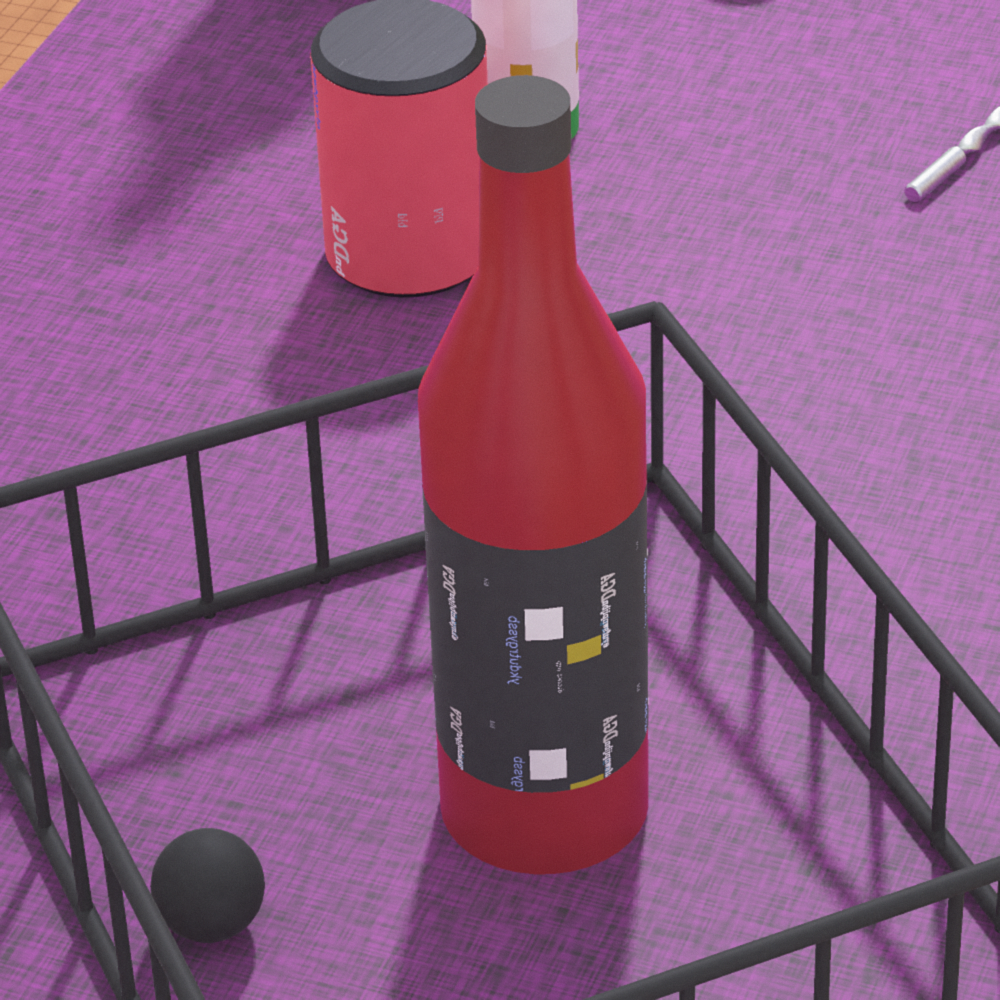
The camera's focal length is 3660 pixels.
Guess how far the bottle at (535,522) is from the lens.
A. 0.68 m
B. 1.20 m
B
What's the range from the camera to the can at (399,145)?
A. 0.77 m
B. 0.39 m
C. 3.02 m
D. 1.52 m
D
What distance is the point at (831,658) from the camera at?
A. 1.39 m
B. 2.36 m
A
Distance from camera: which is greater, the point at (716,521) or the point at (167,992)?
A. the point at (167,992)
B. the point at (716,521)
B
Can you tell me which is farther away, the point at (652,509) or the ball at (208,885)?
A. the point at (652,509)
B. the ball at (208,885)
A
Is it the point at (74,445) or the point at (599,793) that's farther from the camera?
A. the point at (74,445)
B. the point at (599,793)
A
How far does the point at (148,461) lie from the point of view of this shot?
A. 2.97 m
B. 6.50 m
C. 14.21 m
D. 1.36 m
D
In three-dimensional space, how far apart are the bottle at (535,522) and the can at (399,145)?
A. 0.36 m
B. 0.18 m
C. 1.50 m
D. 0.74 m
A
